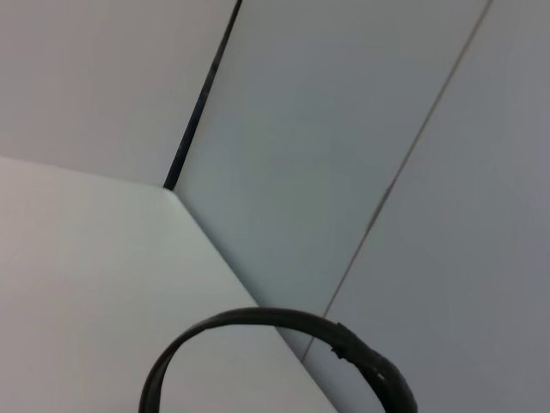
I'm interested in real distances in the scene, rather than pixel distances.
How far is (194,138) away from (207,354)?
1.346ft

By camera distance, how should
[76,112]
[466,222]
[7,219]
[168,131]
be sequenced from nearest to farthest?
[466,222] → [7,219] → [76,112] → [168,131]

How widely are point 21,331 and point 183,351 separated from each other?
0.14 metres

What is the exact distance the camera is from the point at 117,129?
746 mm

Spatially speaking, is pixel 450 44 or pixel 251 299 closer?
pixel 450 44

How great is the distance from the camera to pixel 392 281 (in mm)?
480

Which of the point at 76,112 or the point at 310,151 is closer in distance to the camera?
the point at 310,151

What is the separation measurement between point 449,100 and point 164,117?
1.475ft

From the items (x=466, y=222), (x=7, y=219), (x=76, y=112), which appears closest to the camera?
(x=466, y=222)

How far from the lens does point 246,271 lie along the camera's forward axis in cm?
66.0

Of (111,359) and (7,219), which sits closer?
(111,359)

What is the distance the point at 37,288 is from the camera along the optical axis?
1.563ft

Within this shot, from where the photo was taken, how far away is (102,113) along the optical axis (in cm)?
72.4

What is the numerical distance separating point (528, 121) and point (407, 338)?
0.673 ft

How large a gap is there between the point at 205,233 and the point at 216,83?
0.737 feet

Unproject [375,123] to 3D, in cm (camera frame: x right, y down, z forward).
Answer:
(9.4, -8.4, 51.8)

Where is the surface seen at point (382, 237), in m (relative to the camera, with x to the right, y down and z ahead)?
(0.097, 0.028, 0.495)

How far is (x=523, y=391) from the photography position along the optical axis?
1.243 feet

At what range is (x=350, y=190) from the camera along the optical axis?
53.4 centimetres

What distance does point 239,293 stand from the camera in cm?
62.9

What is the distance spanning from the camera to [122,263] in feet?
1.89

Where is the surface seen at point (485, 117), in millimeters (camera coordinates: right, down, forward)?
(166, -73, 427)

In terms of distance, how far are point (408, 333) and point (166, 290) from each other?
0.850ft
